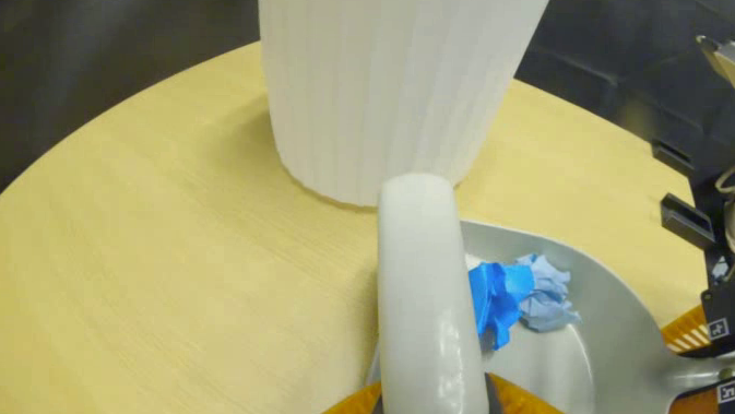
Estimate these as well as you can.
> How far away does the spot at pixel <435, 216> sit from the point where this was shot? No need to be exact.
15 cm
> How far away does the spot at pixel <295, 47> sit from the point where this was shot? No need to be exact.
18 cm
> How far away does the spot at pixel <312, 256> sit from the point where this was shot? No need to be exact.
27 cm
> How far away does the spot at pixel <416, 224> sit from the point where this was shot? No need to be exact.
14 cm
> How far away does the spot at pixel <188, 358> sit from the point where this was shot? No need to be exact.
20 cm
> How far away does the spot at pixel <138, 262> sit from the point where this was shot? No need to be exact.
25 cm
